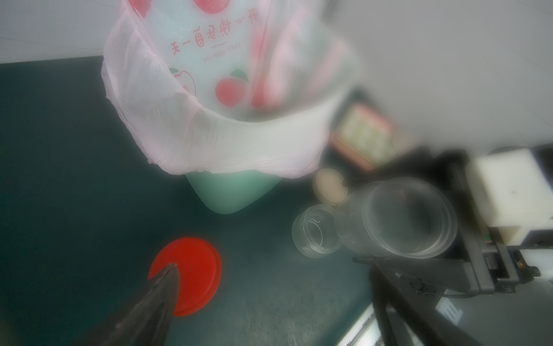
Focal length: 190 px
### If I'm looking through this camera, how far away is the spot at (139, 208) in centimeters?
32.7 cm

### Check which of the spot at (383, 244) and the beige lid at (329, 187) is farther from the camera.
the beige lid at (329, 187)

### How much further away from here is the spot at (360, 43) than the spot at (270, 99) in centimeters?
36.6 cm

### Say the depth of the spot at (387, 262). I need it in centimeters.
15.3 cm

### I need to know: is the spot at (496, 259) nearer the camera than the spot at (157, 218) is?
yes

